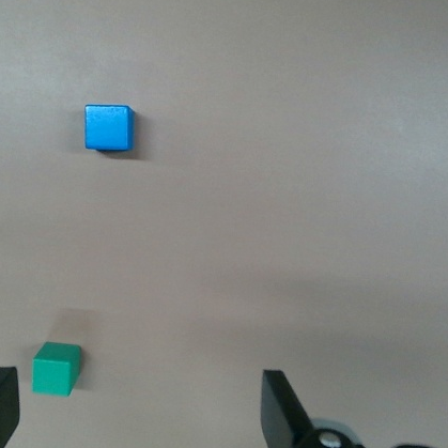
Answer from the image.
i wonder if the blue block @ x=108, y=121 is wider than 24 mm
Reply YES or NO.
YES
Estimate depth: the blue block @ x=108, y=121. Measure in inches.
Roughly 18.6 in from the viewpoint.
